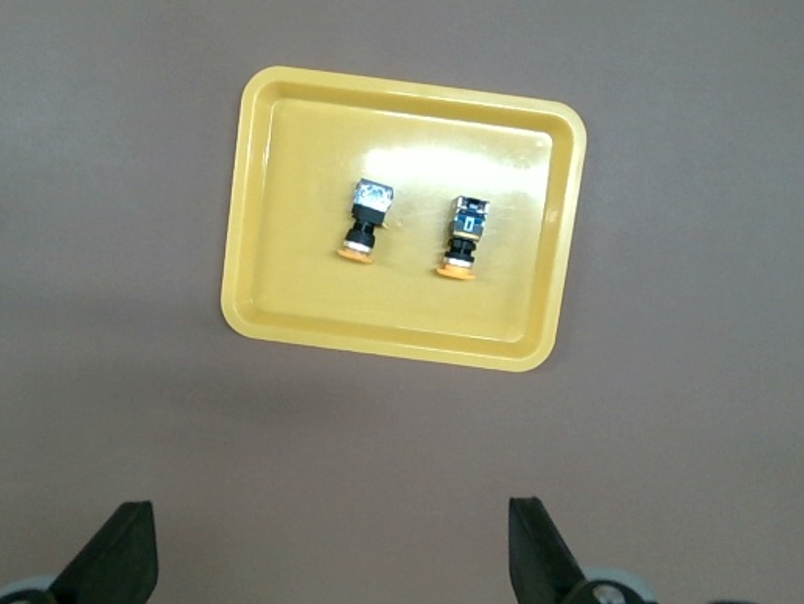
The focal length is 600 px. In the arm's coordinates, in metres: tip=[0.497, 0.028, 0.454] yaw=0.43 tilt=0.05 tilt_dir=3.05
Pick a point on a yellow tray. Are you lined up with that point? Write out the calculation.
Yellow tray: pixel (400, 343)
Going straight down, the gripper lands at: (377, 307)
Offset right in the image ≈ 0.023 m
Offset up in the image ≈ -0.033 m
Image right, in the arm's axes = (cos(yaw), sin(yaw)) = (cos(0.43), sin(0.43)) = (0.909, 0.417)
Image up, in the arm's axes = (-sin(yaw), cos(yaw)) = (-0.417, 0.909)
Move = offset right × image right + offset up × image up = 0.023 × (0.909, 0.417) + (-0.033) × (-0.417, 0.909) = (0.035, -0.020) m
Goal = tip + move = (0.497, 0.028) + (0.035, -0.020) = (0.532, 0.008) m
Length of the move = √(0.035² + (-0.020)²) = 0.040 m
Lined up (within 0.02 m)? 0.040 ≥ 0.02, so no
